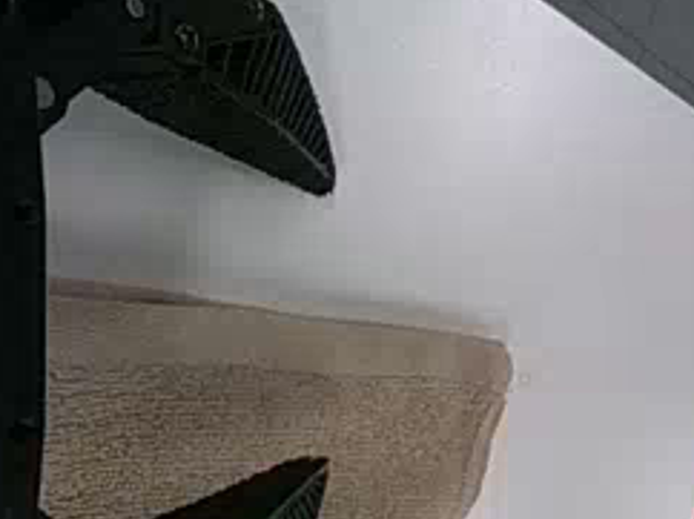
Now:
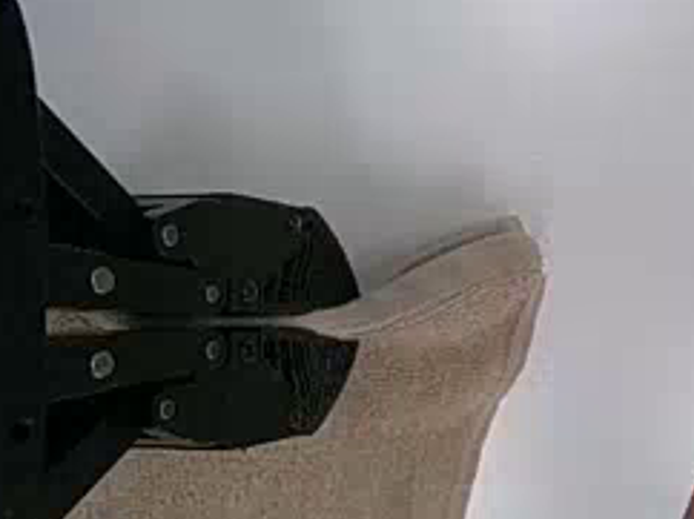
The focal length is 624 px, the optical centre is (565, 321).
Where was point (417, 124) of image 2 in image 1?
[352, 243]
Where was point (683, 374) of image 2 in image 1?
[646, 491]
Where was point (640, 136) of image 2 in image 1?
[588, 250]
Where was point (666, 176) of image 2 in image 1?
[617, 288]
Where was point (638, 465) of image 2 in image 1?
out of view
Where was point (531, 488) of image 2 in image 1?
out of view
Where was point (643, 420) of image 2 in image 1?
out of view
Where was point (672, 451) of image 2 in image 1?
out of view
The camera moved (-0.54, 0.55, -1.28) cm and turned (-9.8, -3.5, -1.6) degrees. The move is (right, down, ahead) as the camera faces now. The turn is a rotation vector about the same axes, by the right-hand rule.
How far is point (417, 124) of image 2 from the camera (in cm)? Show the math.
In image 1: (352, 243)
Lens distortion: small
With the camera's turn undone = (352, 243) rotated by (9.8, 3.5, 1.6) degrees = (391, 128)
Shift in x = 391 - 417 = -26 px
Pixels from centre = 391 - 565 = -174 px
Depth = (focal length × move right - pixels from centre × move ahead) / shift = (624 × (-0.54) - (-174) × (-1.28)) / (-26) = (-336.96 - 222.72) / (-26) = -559.68 / (-26) = 21.5 cm
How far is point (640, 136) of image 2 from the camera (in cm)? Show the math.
In image 1: (588, 250)
Lens distortion: small
With the camera's turn undone = (588, 250) rotated by (9.8, 3.5, 1.6) degrees = (631, 139)
Shift in x = 631 - 640 = -9 px, too small to triangulate
Depth by eye ≈ 28.4 cm
